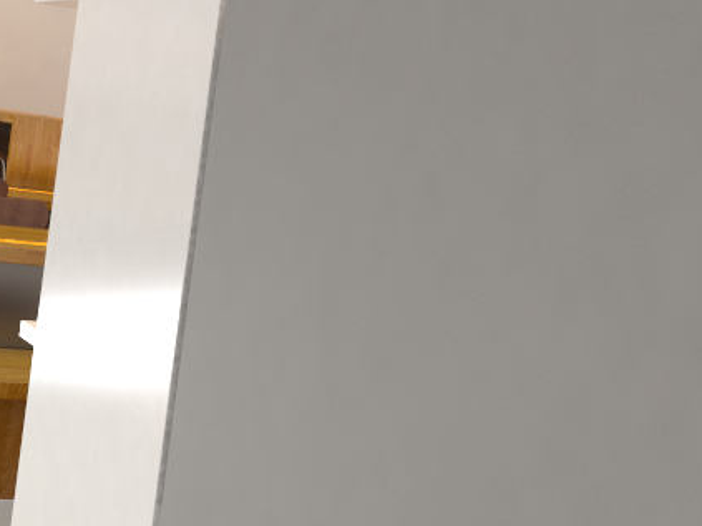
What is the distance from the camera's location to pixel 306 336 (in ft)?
2.87

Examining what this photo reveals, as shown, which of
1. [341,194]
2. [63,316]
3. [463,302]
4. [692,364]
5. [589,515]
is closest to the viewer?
[692,364]

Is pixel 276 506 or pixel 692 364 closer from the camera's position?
pixel 692 364

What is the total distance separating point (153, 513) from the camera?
107cm

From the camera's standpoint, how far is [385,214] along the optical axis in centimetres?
80

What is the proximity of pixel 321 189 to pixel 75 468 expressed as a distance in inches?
18.3

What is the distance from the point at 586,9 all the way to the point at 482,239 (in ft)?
0.41

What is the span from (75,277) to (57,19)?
34.2 ft

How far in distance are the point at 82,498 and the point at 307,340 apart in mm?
412

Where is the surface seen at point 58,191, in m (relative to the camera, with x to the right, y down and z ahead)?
(-0.27, -0.06, 1.34)

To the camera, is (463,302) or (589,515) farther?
(463,302)

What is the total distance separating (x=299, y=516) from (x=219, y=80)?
32cm

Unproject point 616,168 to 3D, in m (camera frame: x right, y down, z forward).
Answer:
(0.11, -0.04, 0.64)

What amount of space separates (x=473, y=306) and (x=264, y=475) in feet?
0.79

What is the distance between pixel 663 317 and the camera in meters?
0.61

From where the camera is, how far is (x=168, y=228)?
1.09 meters

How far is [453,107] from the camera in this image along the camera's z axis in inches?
29.6

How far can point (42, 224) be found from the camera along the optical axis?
5395 mm

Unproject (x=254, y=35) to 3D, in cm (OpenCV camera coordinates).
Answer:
(-6, -15, 97)

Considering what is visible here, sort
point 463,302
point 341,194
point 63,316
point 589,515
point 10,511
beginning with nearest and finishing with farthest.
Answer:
point 589,515, point 463,302, point 341,194, point 63,316, point 10,511

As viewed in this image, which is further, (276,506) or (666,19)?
(276,506)

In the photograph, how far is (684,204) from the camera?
23.6 inches

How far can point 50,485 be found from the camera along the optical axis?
1281 mm
